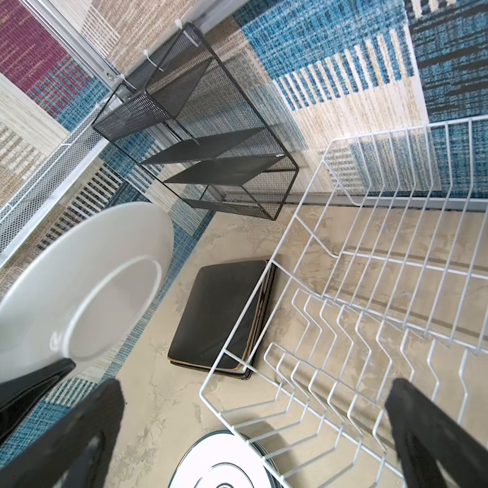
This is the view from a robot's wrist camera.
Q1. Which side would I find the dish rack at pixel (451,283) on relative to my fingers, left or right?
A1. right

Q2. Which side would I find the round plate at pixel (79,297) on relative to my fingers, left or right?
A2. left

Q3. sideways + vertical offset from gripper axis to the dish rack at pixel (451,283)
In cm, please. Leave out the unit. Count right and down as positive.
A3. (26.4, 12.5)

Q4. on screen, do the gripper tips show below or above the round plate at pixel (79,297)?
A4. below

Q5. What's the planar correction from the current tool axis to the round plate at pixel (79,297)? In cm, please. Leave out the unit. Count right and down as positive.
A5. (-13.8, 4.8)

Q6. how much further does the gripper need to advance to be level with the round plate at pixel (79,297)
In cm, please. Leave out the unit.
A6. 11.5

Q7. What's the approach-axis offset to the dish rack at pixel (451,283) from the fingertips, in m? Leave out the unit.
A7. 0.239

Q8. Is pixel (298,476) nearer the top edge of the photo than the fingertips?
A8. no

